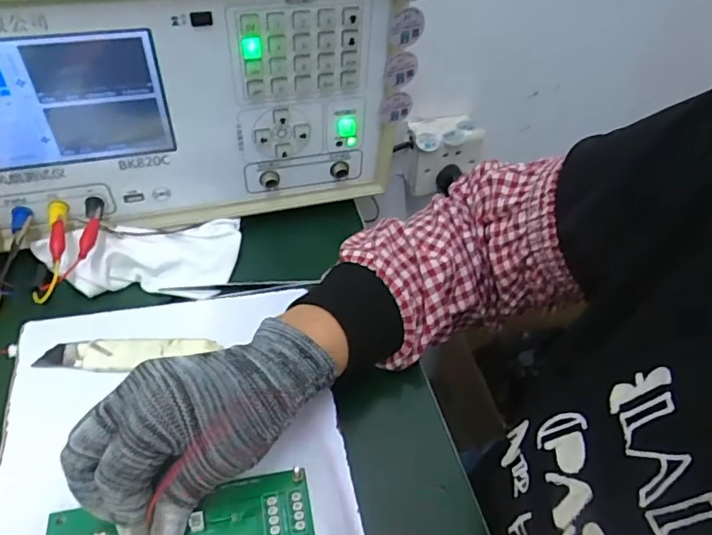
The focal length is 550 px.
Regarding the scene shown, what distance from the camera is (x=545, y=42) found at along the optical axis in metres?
0.63

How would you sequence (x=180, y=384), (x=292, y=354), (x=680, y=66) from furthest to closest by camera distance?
(x=680, y=66), (x=292, y=354), (x=180, y=384)

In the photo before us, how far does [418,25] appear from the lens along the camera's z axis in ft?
1.24

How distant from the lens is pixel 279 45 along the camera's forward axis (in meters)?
0.36

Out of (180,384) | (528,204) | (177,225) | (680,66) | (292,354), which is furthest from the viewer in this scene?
(680,66)

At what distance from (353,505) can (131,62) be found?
0.30m

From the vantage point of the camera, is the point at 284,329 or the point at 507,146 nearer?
the point at 284,329

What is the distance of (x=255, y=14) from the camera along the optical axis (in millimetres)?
347

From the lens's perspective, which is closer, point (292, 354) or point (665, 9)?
point (292, 354)

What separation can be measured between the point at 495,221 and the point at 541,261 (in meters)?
0.04

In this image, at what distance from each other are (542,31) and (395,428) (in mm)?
477

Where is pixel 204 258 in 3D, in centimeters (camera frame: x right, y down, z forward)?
(-11.7, -0.7, 42.2)

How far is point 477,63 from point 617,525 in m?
0.53

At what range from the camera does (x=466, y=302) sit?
15.16 inches

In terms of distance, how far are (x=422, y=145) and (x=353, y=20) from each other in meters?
0.29

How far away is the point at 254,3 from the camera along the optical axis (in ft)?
1.12

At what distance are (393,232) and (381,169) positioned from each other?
102 millimetres

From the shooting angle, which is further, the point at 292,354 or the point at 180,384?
the point at 292,354

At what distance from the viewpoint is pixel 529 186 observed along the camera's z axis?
1.169ft

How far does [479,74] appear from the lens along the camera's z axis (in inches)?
25.21

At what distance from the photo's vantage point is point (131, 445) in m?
0.25

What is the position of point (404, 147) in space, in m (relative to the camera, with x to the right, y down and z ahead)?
(0.060, -0.150, 0.681)

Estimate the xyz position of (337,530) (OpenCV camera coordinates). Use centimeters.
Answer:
(-1.0, 14.2, 29.4)
